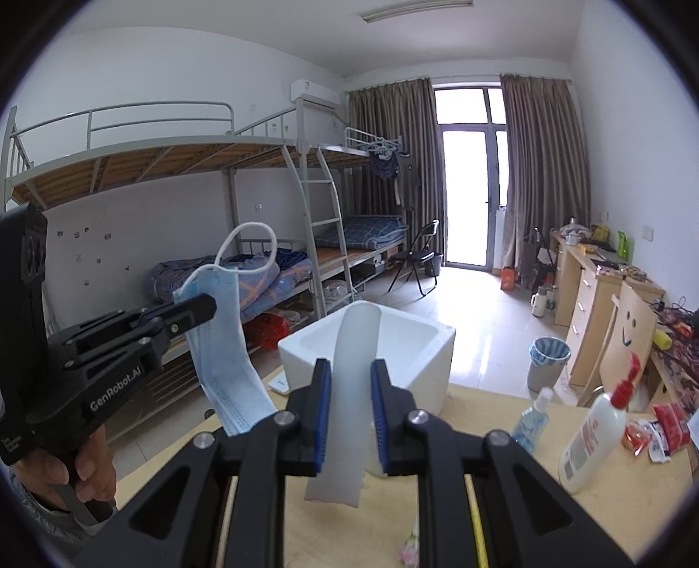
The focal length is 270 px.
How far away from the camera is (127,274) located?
1.574 meters

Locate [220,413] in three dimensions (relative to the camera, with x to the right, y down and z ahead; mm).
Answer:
(-99, 88, 174)

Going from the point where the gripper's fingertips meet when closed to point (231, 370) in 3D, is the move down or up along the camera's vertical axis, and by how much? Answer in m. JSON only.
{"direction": "down", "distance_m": 0.023}

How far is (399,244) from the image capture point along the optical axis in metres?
3.515

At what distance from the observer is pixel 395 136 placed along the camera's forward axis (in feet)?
10.485

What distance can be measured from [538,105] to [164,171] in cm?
402.2

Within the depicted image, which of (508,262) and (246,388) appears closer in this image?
(246,388)

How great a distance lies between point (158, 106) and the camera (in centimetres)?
141.5

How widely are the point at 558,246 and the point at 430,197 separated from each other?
1785mm

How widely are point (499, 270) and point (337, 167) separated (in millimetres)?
2672

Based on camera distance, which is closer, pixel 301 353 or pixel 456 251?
pixel 301 353

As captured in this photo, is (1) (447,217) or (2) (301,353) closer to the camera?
(2) (301,353)

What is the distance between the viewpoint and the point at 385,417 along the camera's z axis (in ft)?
0.252

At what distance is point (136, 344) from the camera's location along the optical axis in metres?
0.099

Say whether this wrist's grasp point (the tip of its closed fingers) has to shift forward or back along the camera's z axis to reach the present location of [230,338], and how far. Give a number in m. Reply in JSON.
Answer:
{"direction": "forward", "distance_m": 0.064}

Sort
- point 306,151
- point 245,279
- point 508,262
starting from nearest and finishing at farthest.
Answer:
point 245,279 → point 306,151 → point 508,262

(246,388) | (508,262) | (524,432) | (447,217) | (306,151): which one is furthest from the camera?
(447,217)

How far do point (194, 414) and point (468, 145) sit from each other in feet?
13.280

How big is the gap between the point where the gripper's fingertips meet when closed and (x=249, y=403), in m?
0.110

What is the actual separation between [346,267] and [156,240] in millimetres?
1629

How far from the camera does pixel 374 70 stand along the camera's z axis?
295.0cm

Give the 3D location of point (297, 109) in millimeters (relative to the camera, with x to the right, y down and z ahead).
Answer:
(-384, -1371, 1575)

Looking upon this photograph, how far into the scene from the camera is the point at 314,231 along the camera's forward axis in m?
3.398

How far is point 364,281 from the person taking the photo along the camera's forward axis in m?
2.995

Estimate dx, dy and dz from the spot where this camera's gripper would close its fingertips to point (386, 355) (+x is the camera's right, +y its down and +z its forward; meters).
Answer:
(0.057, 0.056, 0.287)

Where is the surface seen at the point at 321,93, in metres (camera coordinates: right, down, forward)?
(-0.372, -2.687, 2.767)

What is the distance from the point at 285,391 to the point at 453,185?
3584 millimetres
